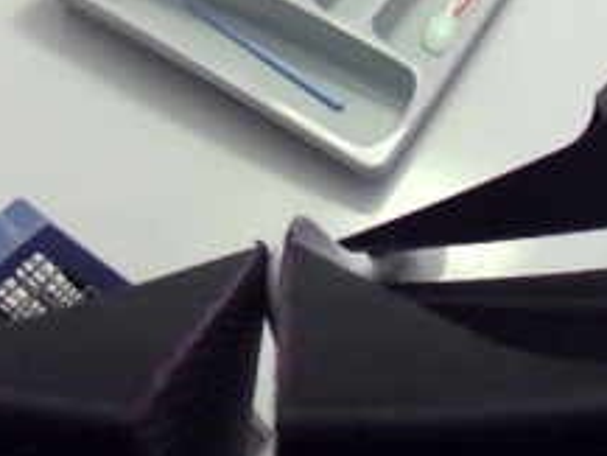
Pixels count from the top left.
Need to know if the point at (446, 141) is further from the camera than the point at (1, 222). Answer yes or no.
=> Yes
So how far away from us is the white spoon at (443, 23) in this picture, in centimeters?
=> About 47.2 cm
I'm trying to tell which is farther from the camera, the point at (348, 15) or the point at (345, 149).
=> The point at (348, 15)
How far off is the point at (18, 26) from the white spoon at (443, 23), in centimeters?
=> About 37.4 cm
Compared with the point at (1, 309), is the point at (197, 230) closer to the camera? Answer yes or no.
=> No
